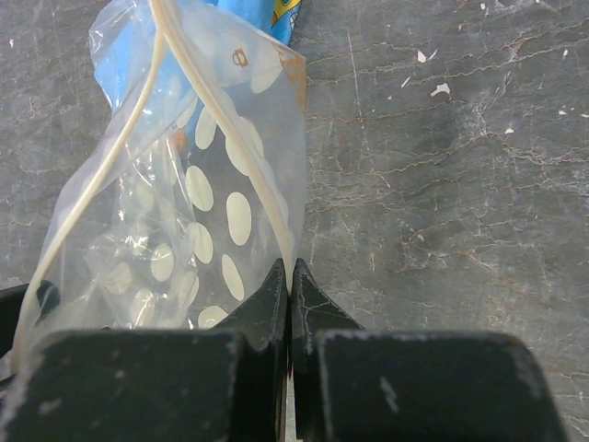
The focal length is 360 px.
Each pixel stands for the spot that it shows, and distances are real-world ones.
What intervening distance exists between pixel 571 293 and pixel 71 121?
0.424m

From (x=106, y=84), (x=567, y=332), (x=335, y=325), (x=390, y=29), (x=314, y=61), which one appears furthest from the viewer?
(x=106, y=84)

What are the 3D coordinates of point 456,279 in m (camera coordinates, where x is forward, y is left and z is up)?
(0.213, -0.096, -0.034)

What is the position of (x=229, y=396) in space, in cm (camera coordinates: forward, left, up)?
(3.2, 0.6, -1.6)

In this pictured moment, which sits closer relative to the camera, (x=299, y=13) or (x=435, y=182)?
(x=435, y=182)

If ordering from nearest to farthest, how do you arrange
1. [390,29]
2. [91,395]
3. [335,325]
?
[91,395]
[335,325]
[390,29]

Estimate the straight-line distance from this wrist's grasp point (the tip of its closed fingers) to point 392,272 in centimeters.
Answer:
10.2

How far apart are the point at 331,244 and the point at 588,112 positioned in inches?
6.30

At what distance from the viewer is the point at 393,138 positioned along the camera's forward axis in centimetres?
22.9

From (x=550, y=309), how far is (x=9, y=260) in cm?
48.5

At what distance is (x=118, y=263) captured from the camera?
1.014ft

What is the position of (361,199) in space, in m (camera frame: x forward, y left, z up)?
(0.236, -0.044, 0.015)

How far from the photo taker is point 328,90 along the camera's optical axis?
247 mm

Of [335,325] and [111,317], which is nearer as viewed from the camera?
[335,325]

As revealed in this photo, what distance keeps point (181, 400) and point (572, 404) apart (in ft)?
0.783

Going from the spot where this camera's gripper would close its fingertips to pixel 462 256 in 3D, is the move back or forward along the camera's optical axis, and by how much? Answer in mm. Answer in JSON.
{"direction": "forward", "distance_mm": 62}

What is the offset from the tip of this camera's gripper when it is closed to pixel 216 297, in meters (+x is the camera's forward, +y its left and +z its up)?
(0.122, 0.057, -0.040)

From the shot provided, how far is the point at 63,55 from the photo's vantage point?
35.6 cm

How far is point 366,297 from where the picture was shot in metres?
0.233

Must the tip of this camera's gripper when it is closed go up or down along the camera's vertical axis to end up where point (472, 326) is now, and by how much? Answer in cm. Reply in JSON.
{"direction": "down", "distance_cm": 4.4}

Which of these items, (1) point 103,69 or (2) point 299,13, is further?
(1) point 103,69

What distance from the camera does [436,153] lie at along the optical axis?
21.9 cm

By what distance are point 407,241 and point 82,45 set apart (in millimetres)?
353

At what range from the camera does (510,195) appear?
20.3cm

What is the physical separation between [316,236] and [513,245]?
11.8cm

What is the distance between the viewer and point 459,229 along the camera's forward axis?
8.38 inches

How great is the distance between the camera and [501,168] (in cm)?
20.5
